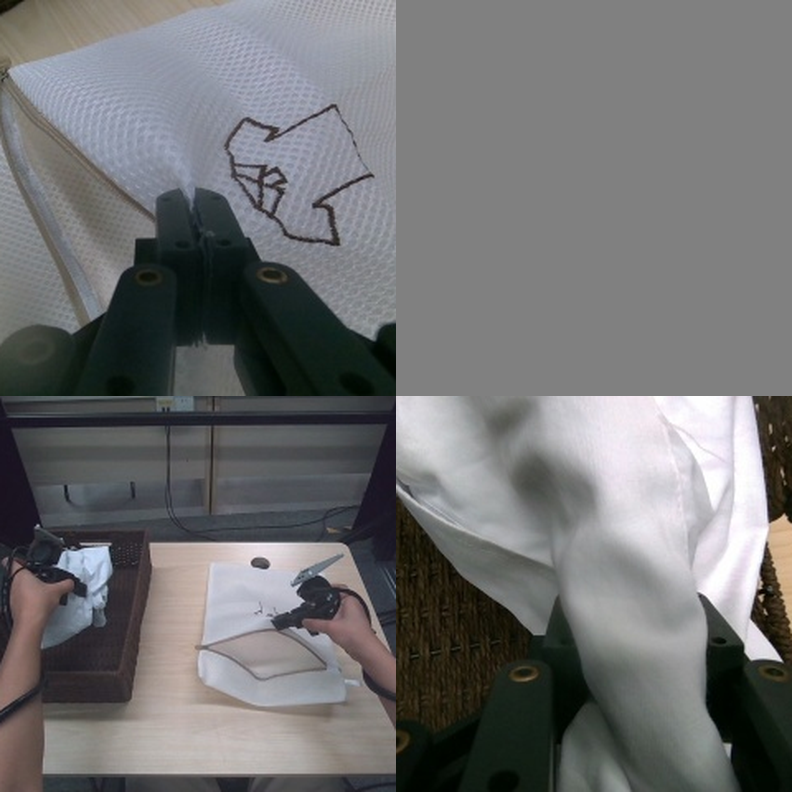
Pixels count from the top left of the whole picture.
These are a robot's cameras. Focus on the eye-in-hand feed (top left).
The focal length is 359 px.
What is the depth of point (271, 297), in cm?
6.6
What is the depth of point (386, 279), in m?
0.151
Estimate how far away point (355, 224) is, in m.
0.163
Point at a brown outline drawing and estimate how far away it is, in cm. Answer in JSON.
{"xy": [292, 177], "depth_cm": 17.3}
